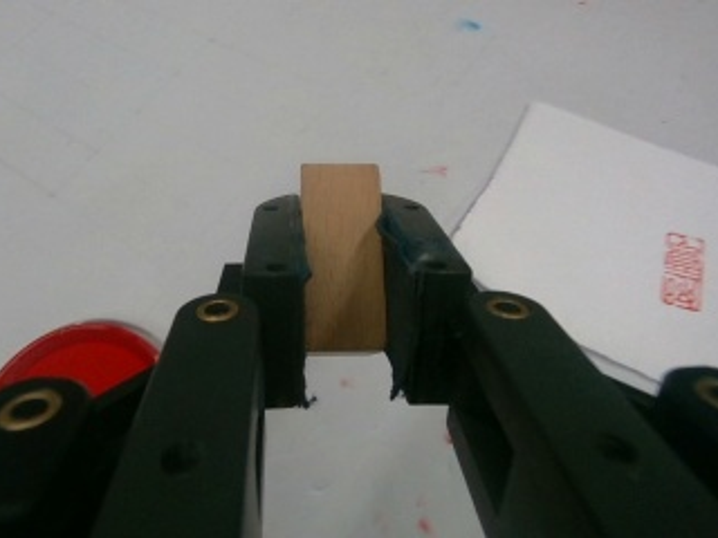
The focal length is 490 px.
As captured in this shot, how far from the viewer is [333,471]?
16.8cm

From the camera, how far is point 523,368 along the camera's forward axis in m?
0.067

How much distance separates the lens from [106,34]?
0.265 m

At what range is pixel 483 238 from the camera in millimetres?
205

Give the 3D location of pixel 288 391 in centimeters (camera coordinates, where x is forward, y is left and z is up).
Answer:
(8.5, 1.3, -2.2)

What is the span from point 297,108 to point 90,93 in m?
0.114

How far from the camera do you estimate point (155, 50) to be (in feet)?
0.848

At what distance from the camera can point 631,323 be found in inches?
7.48

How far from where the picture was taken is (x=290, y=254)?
87 mm

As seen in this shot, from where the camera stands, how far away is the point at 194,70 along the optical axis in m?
0.251

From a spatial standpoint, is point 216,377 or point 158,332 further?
point 158,332

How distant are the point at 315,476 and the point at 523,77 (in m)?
0.204

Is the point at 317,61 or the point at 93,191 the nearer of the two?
the point at 93,191

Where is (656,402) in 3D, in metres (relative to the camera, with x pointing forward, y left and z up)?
(0.071, -0.040, -0.018)

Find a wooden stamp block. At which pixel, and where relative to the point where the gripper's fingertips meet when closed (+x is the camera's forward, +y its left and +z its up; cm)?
(342, 256), offset (-0.5, -0.2, -0.2)

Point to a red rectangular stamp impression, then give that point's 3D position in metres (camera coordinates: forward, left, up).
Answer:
(683, 272), at (0.199, -0.124, -0.001)

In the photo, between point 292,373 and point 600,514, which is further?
point 292,373

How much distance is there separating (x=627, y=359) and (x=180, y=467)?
0.578ft

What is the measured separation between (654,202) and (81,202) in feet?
0.824
